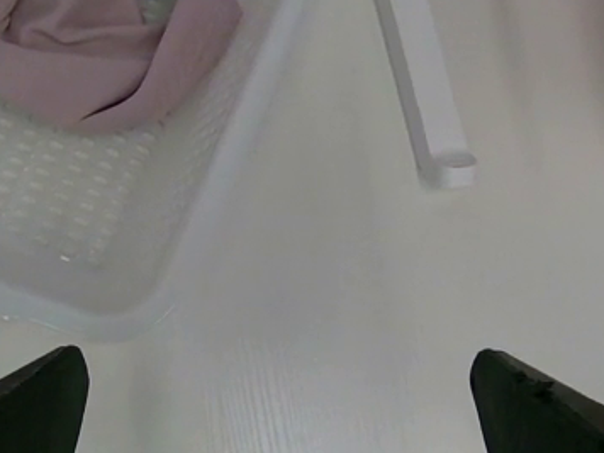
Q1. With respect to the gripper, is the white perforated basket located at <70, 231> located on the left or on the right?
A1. left

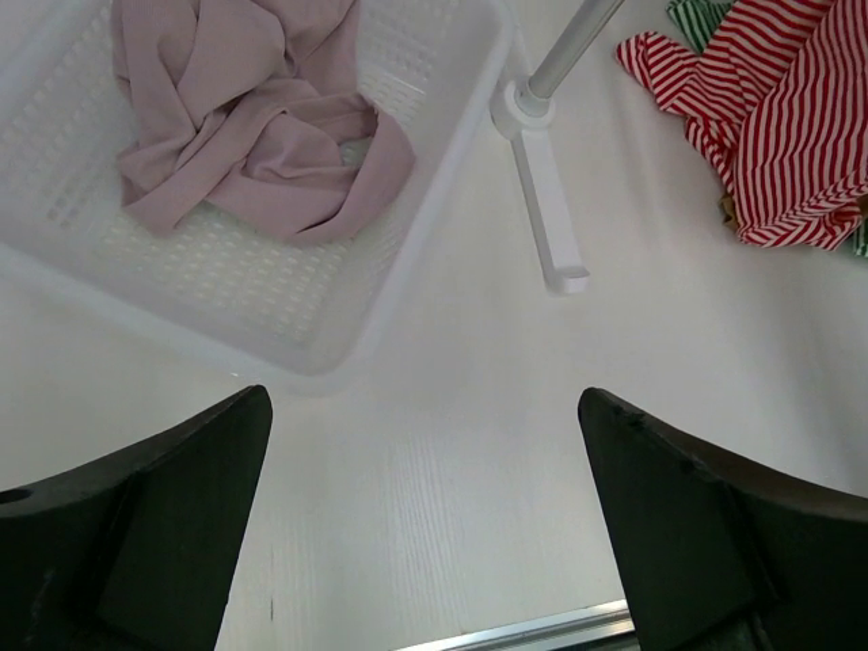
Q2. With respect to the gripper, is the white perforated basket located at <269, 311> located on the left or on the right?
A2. left

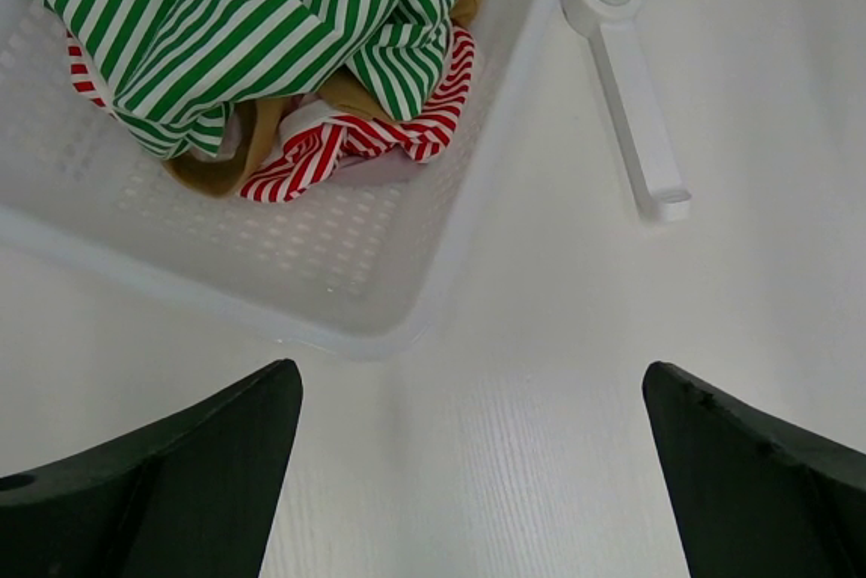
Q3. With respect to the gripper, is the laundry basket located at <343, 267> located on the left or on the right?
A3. left

